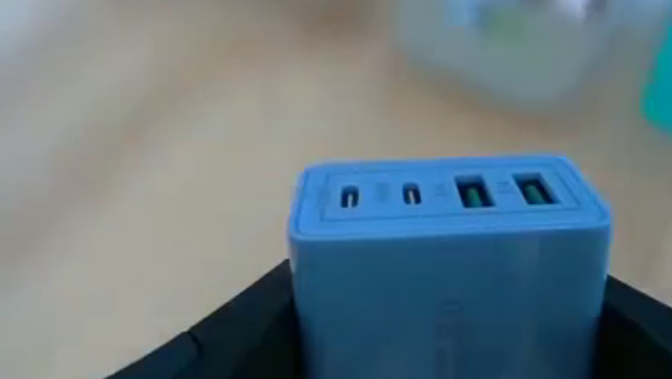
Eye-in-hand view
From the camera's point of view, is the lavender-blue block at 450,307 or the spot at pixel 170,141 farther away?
I'd go with the spot at pixel 170,141.

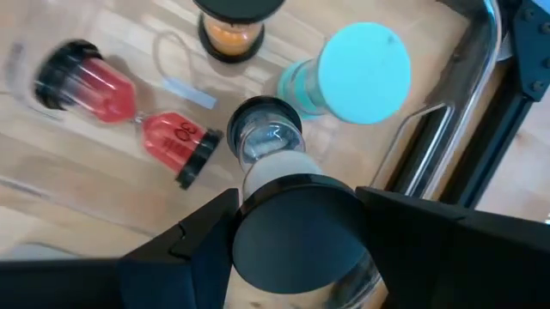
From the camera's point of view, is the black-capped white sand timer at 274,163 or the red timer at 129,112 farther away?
I'd go with the red timer.

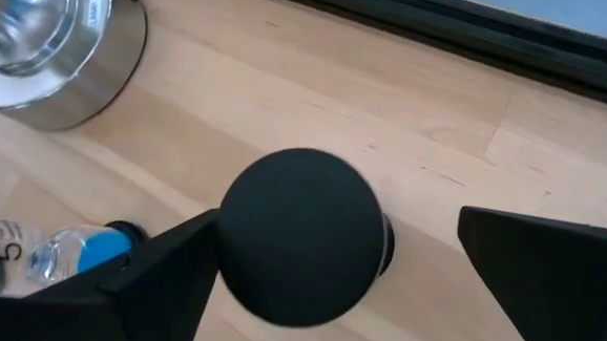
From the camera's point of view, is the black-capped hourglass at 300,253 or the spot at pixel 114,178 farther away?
I'd go with the spot at pixel 114,178.

